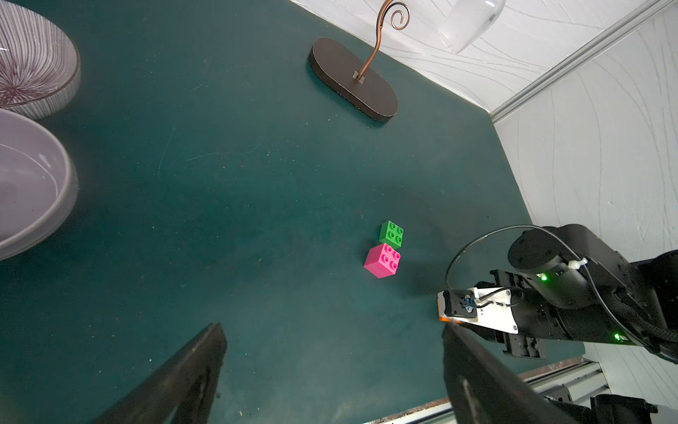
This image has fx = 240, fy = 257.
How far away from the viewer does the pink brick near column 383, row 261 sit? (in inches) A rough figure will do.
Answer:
The picture puts the pink brick near column 383, row 261 at a depth of 13 inches.
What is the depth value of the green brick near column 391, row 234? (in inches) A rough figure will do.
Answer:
The estimated depth of the green brick near column 391, row 234 from the camera is 15 inches.
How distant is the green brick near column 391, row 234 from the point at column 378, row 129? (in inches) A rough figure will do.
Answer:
The point at column 378, row 129 and the green brick near column 391, row 234 sit about 9 inches from each other.
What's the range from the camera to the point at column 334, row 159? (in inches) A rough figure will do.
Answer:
The z-distance from the camera to the point at column 334, row 159 is 16 inches.
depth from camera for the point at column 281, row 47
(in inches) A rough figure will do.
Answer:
By my estimate, the point at column 281, row 47 is 18 inches from the camera.
